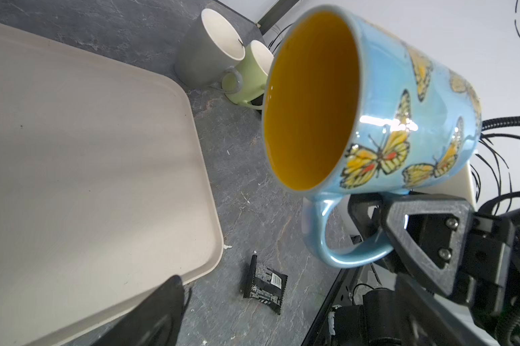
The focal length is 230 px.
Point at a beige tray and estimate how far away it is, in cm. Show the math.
Location: (95, 213)
Edges: (96, 55), (96, 325)
Size in pixels = 325 - 55 = 270 px
Real size ≈ 27.2 cm
Distance from the camera = focal length * real size / size in pixels = 230 * 27.2 / 270 = 23.2 cm
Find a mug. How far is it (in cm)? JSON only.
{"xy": [383, 131], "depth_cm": 9.0}
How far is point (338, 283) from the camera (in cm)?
50.4
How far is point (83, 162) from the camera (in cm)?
22.9
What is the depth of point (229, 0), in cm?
63.4
